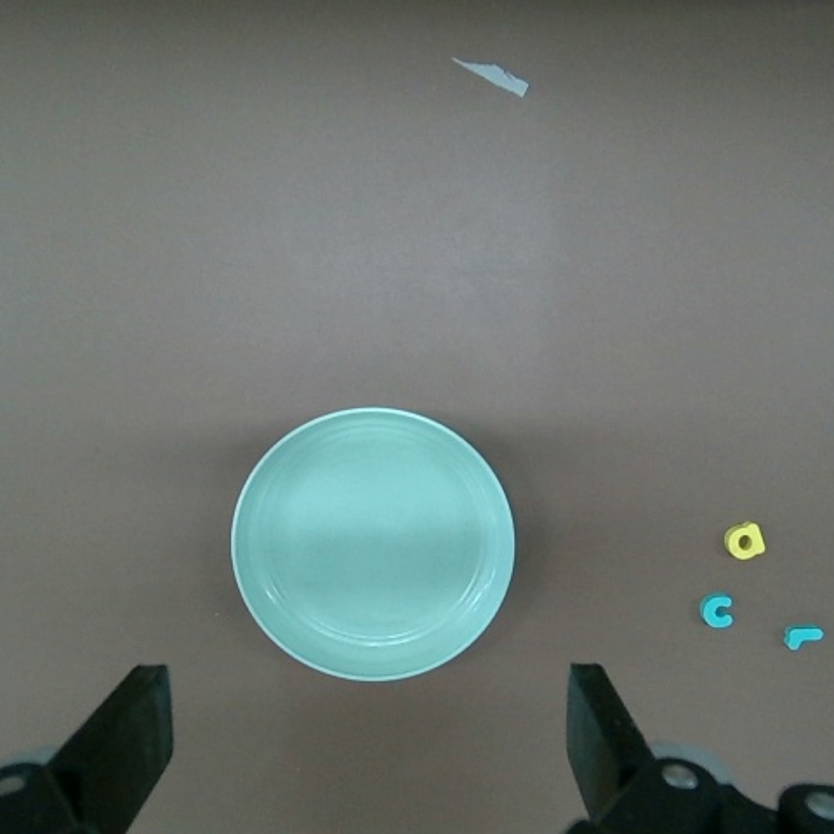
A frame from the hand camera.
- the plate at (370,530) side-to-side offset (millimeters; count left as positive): +21
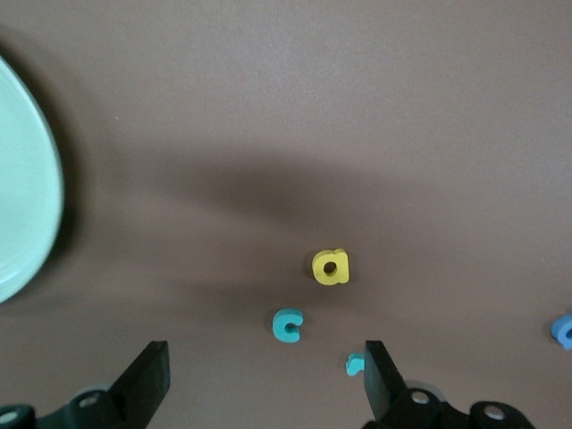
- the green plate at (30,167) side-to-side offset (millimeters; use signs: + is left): +154
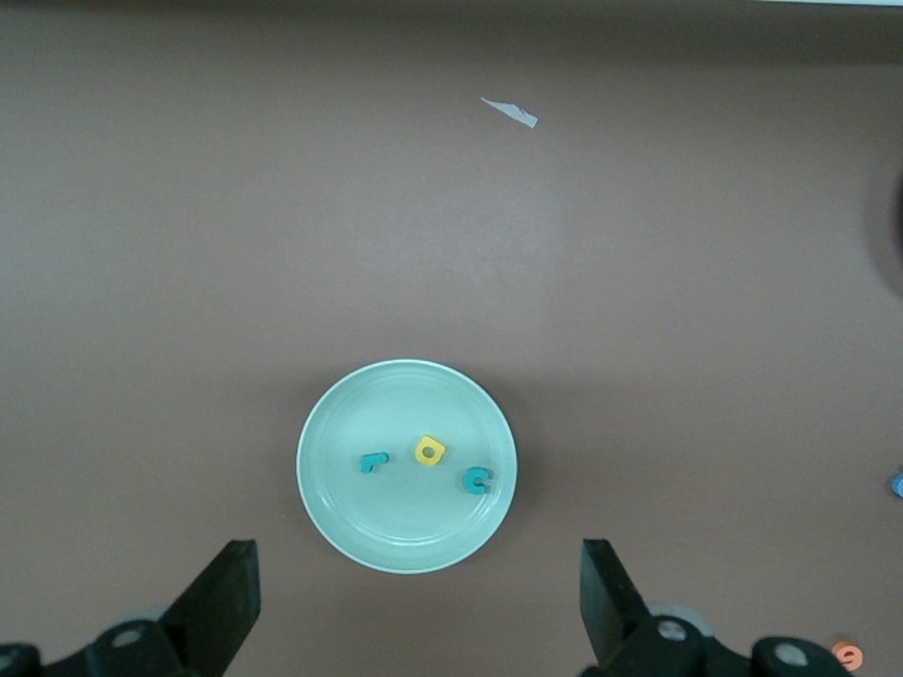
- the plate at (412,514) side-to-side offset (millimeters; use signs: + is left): +31
